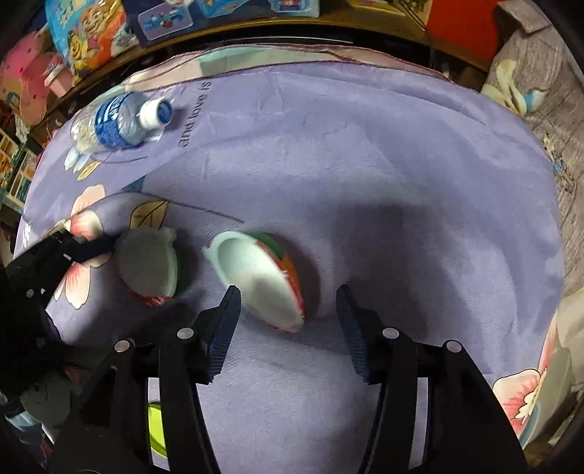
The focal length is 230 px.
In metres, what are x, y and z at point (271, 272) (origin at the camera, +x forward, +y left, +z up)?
(0.118, 0.009, -0.020)

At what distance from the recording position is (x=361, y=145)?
156 millimetres

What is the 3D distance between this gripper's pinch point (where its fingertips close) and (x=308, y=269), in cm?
2.1

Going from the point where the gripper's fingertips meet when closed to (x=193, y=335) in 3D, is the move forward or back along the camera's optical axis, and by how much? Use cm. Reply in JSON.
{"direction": "back", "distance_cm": 5.6}

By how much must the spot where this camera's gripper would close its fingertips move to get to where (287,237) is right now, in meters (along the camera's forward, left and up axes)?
(0.015, 0.002, 0.034)

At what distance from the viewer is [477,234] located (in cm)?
12.7

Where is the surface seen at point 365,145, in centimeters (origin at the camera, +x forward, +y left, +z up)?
(15.6, -5.9, 6.9)

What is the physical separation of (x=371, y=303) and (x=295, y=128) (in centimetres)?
14.1

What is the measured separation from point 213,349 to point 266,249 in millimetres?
57

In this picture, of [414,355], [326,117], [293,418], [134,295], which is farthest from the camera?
[326,117]

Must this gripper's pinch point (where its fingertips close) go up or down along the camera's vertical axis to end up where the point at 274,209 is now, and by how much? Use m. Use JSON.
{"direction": "up", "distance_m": 0.054}

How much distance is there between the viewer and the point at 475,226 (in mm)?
129

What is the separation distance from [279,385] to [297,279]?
0.236ft

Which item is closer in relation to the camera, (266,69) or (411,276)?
(411,276)

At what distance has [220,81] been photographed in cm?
19.2

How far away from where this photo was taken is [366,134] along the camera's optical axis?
15.8 cm

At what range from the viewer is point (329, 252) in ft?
0.46

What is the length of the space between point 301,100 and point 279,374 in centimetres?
21.4

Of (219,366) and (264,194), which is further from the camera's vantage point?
(264,194)

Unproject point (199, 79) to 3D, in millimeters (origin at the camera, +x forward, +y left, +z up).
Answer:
(195, 101, 176)

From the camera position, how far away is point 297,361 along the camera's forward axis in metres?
0.12

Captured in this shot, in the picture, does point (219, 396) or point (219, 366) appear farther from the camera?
point (219, 396)

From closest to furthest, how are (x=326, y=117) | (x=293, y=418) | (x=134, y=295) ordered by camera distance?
1. (x=293, y=418)
2. (x=134, y=295)
3. (x=326, y=117)

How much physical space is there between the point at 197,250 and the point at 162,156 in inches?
4.37

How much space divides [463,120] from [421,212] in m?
0.12

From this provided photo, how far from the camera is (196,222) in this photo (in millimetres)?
147

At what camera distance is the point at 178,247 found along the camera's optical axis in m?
0.14
